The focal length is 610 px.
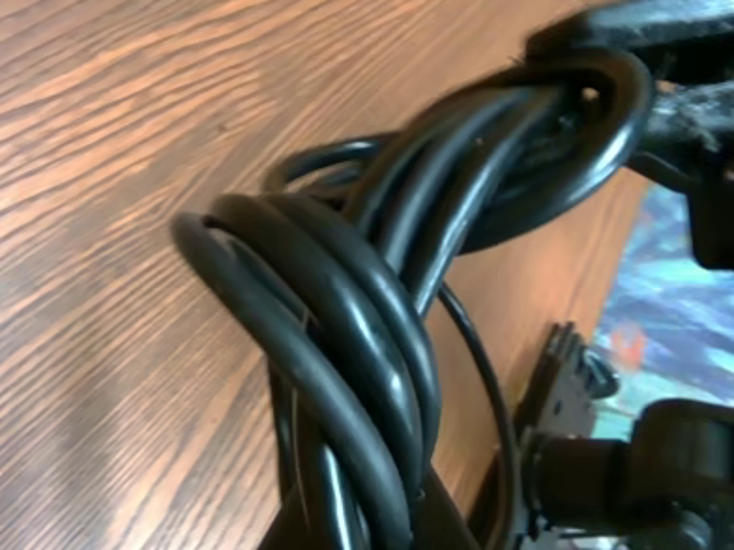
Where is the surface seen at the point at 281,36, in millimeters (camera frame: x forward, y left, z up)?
(383, 54, 151)

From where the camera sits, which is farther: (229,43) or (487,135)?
(229,43)

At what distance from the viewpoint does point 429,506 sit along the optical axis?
73 millimetres

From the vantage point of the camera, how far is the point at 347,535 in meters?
0.062

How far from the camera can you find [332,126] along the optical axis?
0.400 metres

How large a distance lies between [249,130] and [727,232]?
0.876ft

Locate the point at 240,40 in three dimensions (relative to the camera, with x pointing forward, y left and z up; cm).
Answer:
(35.9, 7.5, 13.9)

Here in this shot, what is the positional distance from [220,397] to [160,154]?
0.127 meters

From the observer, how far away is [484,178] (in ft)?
0.249

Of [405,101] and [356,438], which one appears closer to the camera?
[356,438]

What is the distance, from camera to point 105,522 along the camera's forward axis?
0.863ft

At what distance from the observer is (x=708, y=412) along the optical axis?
14.32 inches

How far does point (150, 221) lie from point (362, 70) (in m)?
0.204

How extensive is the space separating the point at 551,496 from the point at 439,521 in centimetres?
37.9

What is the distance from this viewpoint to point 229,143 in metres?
0.341

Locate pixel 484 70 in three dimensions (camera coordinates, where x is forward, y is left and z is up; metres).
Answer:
(0.548, -0.106, 0.186)

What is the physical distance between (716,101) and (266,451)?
0.914 feet

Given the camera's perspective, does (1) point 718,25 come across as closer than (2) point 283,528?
No

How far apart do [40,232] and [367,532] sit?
0.249m

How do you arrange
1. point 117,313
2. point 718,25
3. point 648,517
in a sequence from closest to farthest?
point 718,25 → point 117,313 → point 648,517

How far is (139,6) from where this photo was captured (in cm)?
31.7

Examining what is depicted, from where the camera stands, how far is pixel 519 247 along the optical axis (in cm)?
53.7

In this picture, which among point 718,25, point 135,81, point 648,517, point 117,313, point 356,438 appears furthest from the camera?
point 648,517
